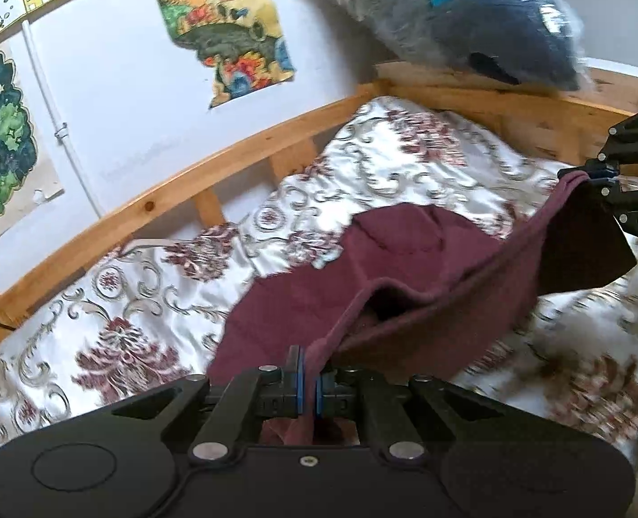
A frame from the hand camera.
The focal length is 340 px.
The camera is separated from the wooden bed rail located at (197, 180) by 62.1 centimetres.
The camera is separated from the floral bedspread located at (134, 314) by 47.6 centimetres.
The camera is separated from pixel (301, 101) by 77.0 centimetres.
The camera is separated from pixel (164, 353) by 44.4 centimetres.
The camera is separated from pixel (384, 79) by 79.0 centimetres.
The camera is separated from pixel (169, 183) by 59.0 centimetres.
